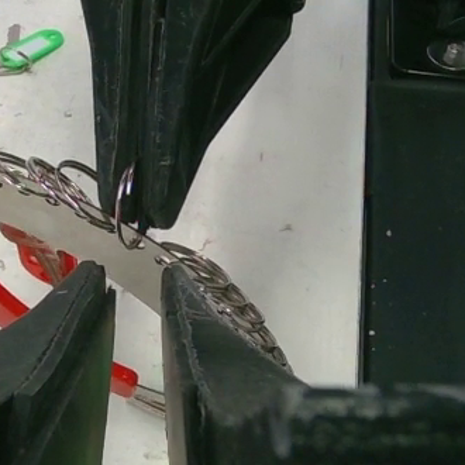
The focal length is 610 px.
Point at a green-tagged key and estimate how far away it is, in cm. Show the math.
Location: (38, 45)
Edge pixels: (1, 64), (61, 35)
Apparent size = sqrt((61 - 1)^2 + (64 - 35)^2) = 67 px
Real size ≈ 4.6 cm
Distance = focal length * real size / apparent size = 610 * 4.6 / 67 = 41.9 cm
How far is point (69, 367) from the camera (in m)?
0.09
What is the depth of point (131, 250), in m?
0.16
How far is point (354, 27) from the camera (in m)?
0.41
